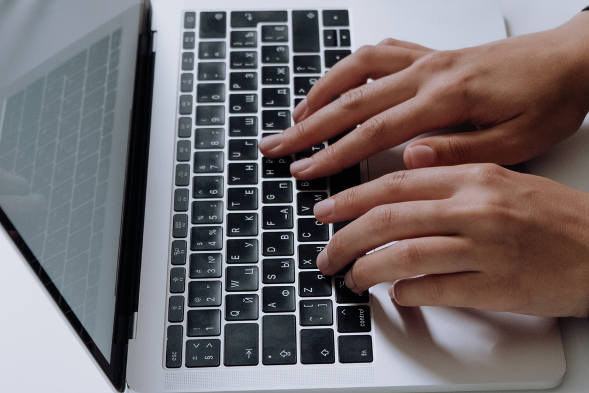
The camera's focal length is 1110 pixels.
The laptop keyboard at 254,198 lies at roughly 60.8 centimetres from the camera.
